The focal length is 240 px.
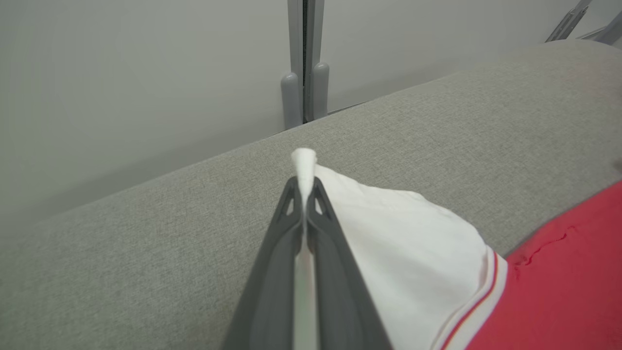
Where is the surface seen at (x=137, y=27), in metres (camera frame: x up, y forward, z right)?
(0.189, 0.310, -0.235)

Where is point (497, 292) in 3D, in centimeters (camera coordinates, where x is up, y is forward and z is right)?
(-8.1, 14.7, 12.0)

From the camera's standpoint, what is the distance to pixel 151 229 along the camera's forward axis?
0.198 meters

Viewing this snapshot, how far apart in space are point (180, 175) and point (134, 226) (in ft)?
0.193

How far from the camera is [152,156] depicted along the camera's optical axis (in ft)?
1.570

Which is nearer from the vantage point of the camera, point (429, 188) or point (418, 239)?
point (418, 239)

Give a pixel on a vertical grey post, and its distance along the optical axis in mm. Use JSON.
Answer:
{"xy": [316, 45], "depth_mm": 455}

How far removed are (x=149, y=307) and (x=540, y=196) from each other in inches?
12.25

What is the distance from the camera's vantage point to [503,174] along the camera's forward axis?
20.0 centimetres

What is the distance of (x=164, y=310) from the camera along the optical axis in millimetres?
160

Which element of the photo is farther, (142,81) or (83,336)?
(142,81)

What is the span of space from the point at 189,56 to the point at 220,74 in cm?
5.7

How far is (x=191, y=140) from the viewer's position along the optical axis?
49.3 centimetres

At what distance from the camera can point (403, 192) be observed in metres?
0.191

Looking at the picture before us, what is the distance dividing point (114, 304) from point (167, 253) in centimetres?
4.7

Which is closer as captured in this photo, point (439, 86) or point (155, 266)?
point (155, 266)

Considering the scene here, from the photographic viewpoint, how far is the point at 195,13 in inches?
12.88

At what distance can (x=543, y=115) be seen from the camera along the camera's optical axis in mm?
239
